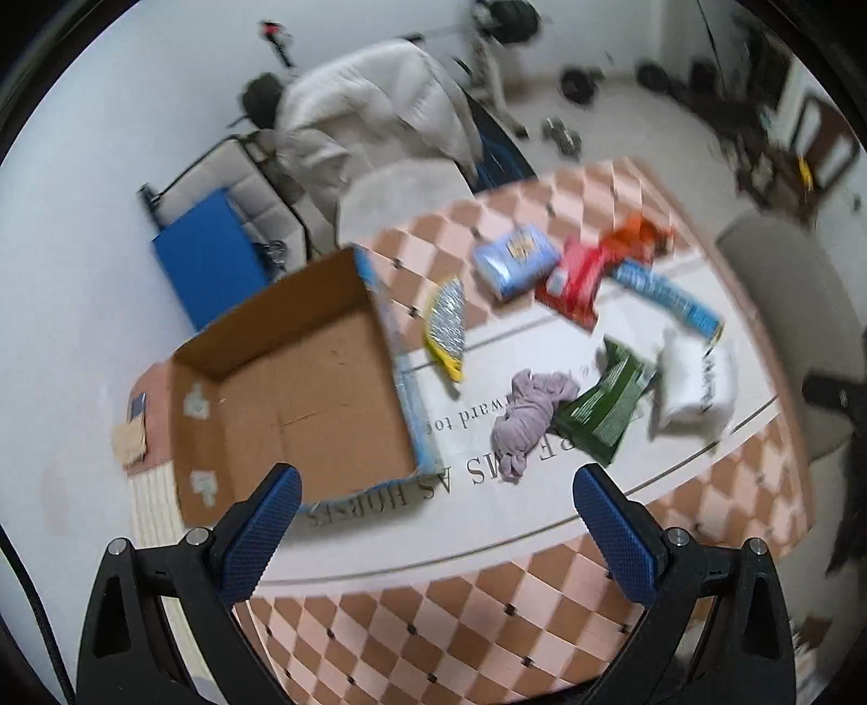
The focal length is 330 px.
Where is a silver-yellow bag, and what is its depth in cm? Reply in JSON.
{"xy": [446, 325], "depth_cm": 38.0}
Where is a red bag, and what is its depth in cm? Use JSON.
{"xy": [577, 280], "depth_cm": 35.6}
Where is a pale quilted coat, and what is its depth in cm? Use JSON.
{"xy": [373, 119], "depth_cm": 78.4}
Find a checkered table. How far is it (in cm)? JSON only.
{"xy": [433, 623], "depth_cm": 30.3}
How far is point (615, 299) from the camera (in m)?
0.37
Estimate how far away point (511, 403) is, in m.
0.35
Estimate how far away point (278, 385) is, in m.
0.43
